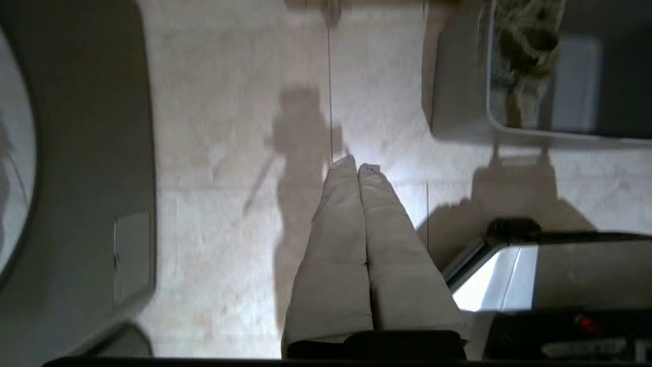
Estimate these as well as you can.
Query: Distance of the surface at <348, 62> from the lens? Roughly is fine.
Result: Roughly 73 centimeters.
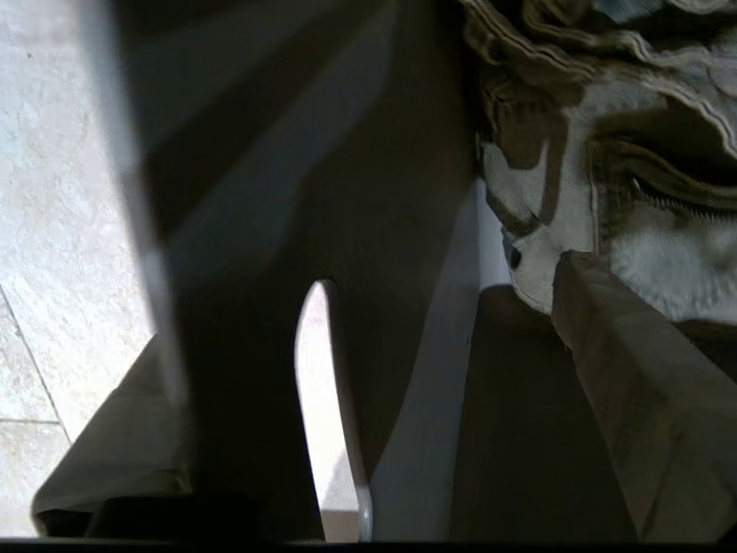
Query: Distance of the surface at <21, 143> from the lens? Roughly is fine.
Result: Roughly 39 centimeters.
